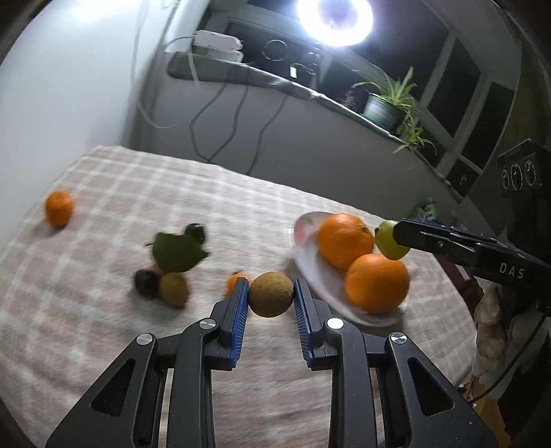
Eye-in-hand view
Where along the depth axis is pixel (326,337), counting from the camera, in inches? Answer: 2.9 in.
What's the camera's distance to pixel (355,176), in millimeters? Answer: 716 mm.
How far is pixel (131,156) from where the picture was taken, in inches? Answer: 11.0 in.
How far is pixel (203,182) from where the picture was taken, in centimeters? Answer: 30.0 cm.
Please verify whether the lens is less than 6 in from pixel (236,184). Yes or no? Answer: No.
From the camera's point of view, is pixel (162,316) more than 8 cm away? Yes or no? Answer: Yes.
